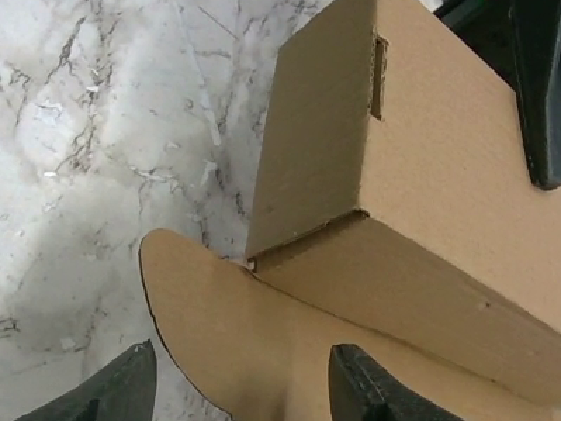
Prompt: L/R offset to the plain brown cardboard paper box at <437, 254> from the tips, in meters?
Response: Should be 0.054 meters to the right.

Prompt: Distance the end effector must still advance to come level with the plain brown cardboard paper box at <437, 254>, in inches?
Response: It's 0.8 inches.

